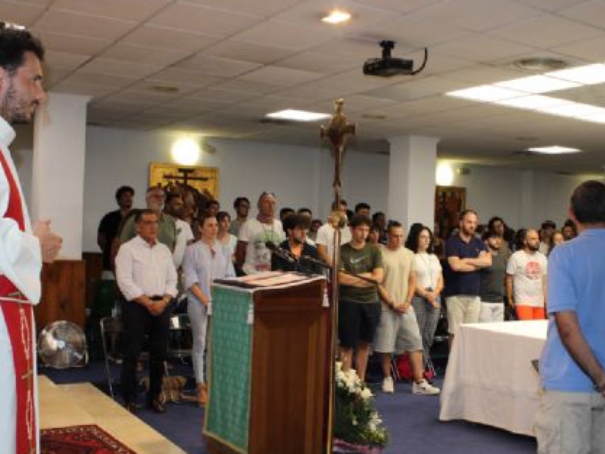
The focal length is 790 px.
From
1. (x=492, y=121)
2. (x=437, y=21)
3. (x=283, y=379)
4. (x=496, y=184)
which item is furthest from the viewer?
(x=496, y=184)

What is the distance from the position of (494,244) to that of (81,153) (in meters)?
4.87

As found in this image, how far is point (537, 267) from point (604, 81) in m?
1.94

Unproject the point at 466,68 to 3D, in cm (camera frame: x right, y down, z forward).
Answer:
(145, -140, 699)

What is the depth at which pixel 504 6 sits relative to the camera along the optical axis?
5.10 metres

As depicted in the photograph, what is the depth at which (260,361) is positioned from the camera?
13.8 feet

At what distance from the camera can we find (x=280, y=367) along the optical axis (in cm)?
427

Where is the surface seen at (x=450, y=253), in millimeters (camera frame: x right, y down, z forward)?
(1449, 256, 7693)

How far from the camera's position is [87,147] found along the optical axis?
12.2 metres

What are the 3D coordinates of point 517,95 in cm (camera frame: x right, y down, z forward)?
(222, -137, 811)

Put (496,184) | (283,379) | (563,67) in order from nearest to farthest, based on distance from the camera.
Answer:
(283,379)
(563,67)
(496,184)

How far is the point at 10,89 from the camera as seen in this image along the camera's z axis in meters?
2.04

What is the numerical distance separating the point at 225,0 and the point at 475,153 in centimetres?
906

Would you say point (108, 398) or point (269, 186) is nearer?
point (108, 398)

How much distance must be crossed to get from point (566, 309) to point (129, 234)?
506cm

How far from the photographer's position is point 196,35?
6.32 m

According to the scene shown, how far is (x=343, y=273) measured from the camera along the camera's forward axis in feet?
19.0

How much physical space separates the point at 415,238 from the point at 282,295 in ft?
12.0

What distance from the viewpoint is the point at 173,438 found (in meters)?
5.25

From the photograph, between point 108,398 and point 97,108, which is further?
point 97,108

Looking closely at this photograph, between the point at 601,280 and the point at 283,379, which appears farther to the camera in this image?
the point at 283,379

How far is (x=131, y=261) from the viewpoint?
5871 millimetres

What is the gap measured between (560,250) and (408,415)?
11.5 ft
